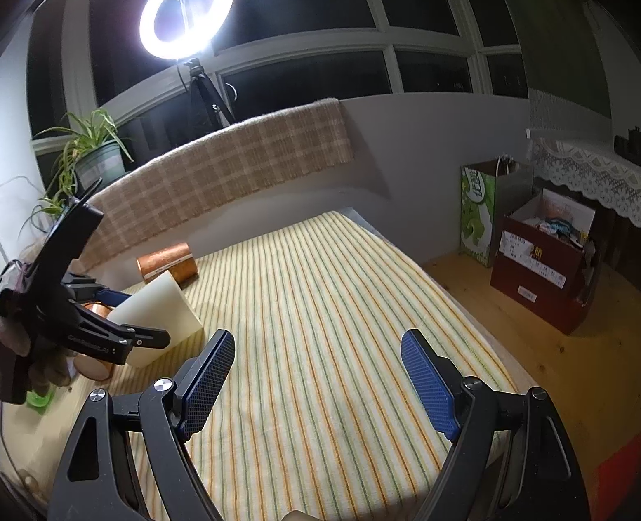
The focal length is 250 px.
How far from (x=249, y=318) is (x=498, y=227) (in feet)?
1.862

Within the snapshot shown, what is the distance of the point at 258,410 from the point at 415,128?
549 mm

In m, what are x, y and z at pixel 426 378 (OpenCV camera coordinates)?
(0.040, 0.044, 0.083)

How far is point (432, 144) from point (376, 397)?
0.528m

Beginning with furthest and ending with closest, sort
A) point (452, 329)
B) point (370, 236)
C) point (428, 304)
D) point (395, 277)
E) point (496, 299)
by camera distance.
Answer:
point (496, 299) → point (370, 236) → point (395, 277) → point (428, 304) → point (452, 329)

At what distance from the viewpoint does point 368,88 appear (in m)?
1.077

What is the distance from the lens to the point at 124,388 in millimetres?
186

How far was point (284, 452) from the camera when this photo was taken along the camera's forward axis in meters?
0.128

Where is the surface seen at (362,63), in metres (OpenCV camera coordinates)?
(0.216, -1.010, 0.999)

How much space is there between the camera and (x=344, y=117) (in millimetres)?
411

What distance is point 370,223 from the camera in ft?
1.757

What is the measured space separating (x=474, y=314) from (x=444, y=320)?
361 millimetres

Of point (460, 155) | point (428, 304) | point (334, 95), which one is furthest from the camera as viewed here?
point (334, 95)

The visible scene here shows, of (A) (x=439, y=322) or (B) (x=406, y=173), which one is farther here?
(B) (x=406, y=173)

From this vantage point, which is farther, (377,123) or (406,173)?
(406,173)

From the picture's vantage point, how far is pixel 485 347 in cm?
15.4

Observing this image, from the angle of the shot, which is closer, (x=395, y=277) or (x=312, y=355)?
(x=312, y=355)

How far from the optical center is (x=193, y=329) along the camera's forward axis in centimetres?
23.1

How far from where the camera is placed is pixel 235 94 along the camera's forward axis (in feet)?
3.050

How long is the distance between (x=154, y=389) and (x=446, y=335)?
0.194m

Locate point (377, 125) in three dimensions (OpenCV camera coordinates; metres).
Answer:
(0.111, -0.263, 0.435)

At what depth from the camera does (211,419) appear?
15.6cm

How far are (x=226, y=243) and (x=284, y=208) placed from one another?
0.423 feet
